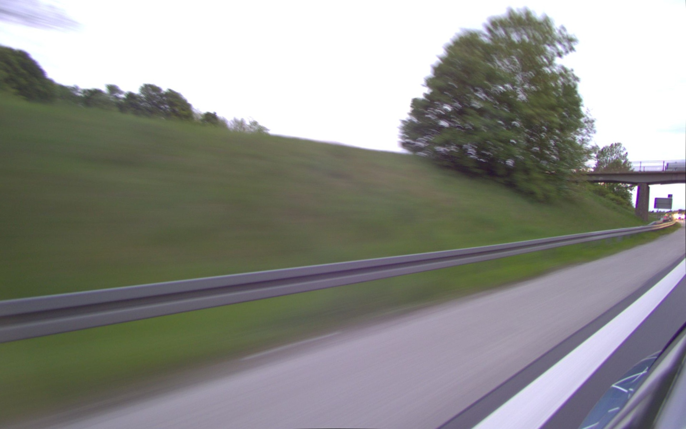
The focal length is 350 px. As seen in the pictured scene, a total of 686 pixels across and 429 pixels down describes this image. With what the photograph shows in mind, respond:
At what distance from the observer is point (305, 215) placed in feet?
33.9

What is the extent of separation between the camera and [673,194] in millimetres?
65807

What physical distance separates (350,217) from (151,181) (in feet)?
18.4

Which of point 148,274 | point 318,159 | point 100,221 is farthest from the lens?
point 318,159

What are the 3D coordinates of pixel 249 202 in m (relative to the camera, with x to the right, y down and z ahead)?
(-2.39, -0.19, 9.57)

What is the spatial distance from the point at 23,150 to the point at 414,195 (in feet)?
42.9

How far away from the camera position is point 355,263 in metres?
8.40

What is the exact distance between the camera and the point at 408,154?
941 inches

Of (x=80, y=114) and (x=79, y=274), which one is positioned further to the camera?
(x=80, y=114)

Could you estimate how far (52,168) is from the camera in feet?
25.6

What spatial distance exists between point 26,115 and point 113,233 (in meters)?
5.52

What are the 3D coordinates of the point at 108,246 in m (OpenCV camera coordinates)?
(-4.27, 0.64, 6.59)

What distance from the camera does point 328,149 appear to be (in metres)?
17.6

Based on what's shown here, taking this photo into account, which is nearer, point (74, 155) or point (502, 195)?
point (74, 155)

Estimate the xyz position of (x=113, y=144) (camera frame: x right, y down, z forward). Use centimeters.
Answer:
(-628, -176, 988)

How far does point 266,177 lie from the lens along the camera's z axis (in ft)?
38.3

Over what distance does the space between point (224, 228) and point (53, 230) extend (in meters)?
3.21

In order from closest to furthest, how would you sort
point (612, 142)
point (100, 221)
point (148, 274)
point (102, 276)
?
point (102, 276) → point (148, 274) → point (100, 221) → point (612, 142)

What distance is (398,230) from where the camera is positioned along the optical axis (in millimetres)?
11708

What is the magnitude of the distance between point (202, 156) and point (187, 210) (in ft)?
10.5

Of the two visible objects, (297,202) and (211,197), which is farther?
(297,202)

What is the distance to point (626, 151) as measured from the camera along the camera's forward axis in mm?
69884

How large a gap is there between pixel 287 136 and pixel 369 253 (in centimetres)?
1050
